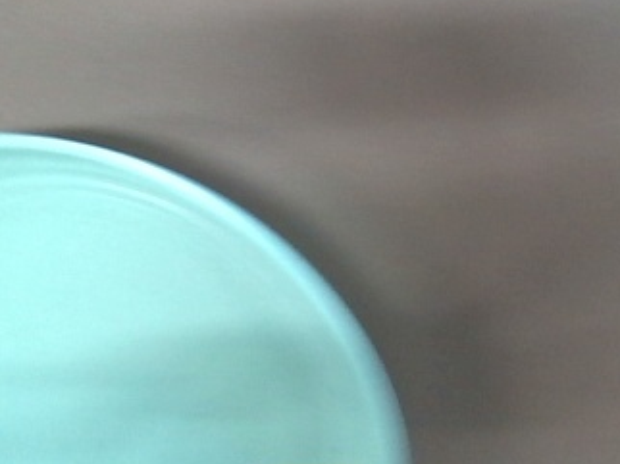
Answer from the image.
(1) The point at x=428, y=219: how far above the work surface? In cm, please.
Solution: approx. 0.0 cm
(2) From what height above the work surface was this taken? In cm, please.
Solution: approx. 19.7 cm
